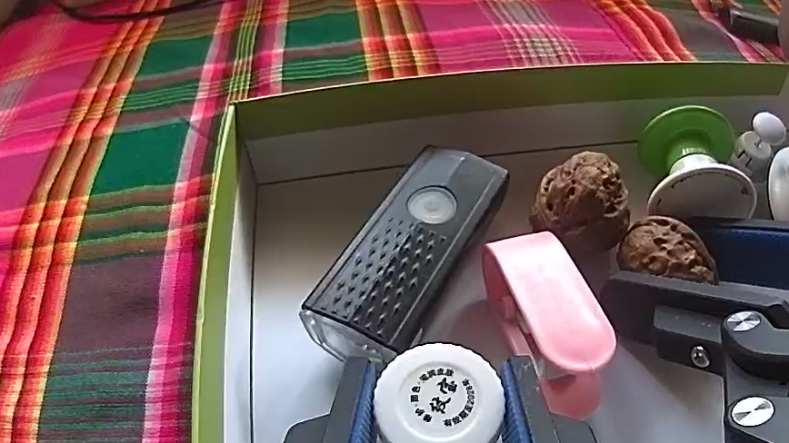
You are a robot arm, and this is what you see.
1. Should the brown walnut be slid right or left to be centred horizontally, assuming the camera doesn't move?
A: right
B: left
B
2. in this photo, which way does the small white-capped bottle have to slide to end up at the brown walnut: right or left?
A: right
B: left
A
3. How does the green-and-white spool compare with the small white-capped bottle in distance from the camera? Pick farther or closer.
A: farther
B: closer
A
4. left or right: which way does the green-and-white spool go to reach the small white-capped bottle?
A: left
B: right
A
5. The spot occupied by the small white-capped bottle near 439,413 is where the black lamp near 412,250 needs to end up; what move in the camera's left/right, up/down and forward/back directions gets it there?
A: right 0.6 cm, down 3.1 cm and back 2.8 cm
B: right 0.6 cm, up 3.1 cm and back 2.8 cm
A
